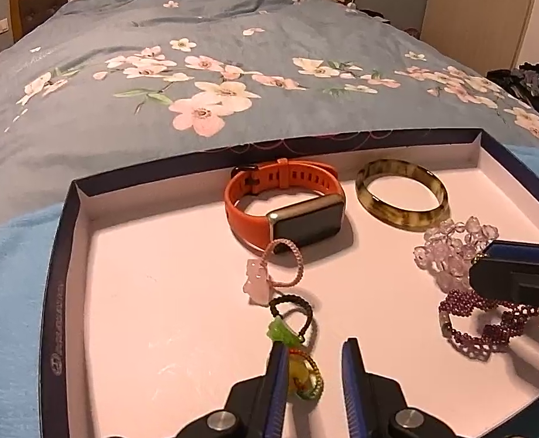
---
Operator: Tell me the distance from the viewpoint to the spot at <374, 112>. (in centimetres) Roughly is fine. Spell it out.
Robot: Fifty centimetres.
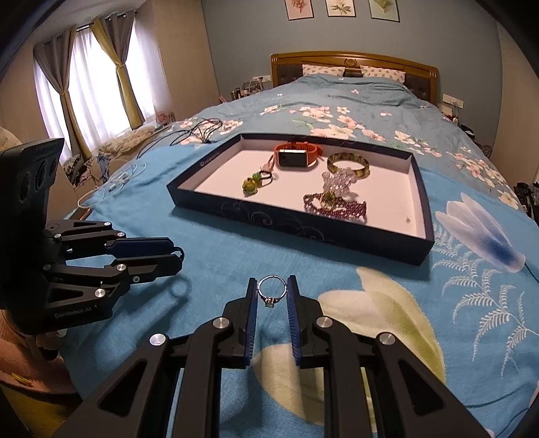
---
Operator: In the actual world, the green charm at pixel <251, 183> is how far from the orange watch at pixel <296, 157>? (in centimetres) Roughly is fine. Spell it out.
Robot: Eight centimetres.
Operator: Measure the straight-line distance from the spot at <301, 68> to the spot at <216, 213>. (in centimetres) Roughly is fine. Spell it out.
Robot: Two hundred twenty-six centimetres.
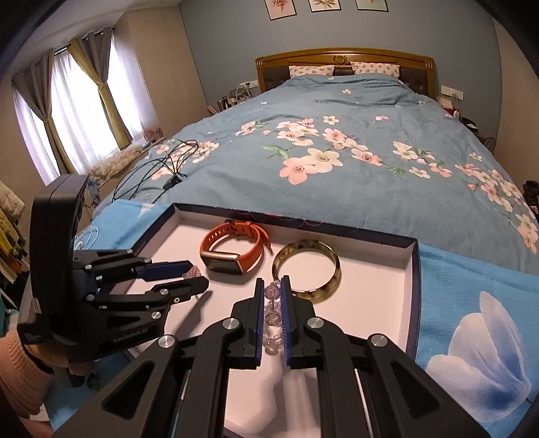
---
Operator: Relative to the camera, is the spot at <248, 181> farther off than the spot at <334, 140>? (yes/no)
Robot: No.
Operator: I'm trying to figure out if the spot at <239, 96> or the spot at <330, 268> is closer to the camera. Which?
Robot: The spot at <330, 268>.
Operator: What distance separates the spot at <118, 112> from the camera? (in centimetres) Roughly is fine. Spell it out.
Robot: One hundred sixty-one centimetres.
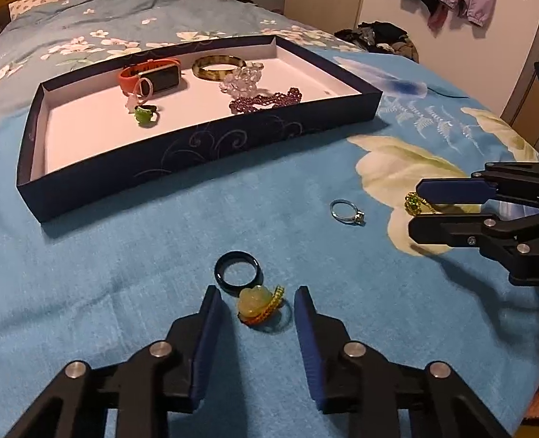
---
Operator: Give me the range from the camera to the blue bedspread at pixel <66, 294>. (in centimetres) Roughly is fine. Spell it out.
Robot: Eleven centimetres.
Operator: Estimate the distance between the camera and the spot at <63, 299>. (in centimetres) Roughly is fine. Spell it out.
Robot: Eleven centimetres.
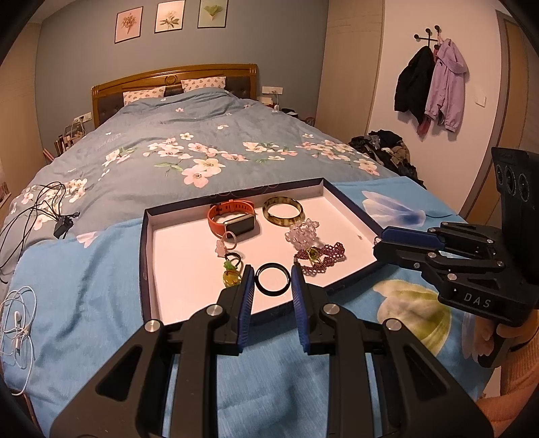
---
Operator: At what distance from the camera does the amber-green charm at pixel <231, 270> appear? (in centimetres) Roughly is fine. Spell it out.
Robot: Twenty-one centimetres.
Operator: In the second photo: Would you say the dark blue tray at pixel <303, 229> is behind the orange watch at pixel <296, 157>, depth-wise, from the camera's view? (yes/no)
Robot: No.
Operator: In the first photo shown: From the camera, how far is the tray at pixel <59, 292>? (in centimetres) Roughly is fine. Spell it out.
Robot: Fourteen centimetres.
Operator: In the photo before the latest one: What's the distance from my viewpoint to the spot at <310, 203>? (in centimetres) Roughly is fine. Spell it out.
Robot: Eighteen centimetres.
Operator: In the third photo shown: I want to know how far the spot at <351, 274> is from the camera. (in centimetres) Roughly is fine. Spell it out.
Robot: Seventeen centimetres.
